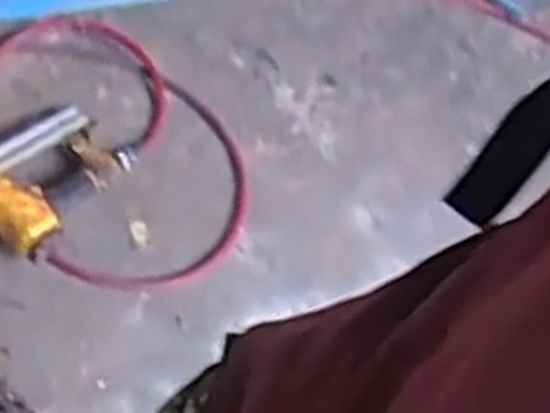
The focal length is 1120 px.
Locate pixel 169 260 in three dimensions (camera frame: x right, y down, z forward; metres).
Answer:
(-0.137, 0.071, 1.477)

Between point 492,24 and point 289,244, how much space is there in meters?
0.532

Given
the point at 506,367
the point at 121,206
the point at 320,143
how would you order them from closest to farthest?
the point at 506,367
the point at 121,206
the point at 320,143

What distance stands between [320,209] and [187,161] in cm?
19.2

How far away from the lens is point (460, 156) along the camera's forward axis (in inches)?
65.23

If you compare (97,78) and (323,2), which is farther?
(323,2)

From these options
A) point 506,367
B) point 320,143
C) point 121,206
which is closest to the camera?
point 506,367

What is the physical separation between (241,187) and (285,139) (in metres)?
0.108

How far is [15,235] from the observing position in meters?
1.335

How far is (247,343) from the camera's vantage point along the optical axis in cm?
64.1

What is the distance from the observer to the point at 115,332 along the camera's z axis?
4.586 ft

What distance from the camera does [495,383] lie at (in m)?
0.361

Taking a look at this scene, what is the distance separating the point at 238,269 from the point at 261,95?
0.302 m

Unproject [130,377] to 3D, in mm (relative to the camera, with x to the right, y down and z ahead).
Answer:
(-174, 207, 1358)

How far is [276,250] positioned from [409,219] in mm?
206

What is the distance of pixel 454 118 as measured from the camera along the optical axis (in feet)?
5.579

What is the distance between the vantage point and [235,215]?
154.3cm

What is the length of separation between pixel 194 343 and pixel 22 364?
0.217m

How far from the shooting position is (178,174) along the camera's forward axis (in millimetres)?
1557

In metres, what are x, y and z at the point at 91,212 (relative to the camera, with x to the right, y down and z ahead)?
(-0.239, 0.008, 1.457)

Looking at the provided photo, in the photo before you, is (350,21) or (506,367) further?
(350,21)

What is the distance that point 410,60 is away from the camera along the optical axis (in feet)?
5.735
